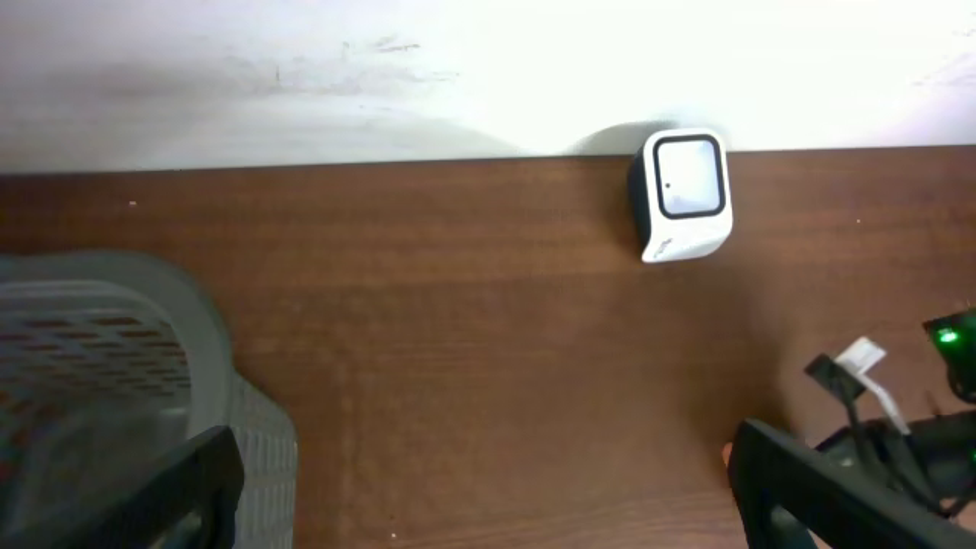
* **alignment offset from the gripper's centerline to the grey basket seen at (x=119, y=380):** Left 0.300 metres, down 0.179 metres.
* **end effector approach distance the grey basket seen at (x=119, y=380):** 0.248 metres.
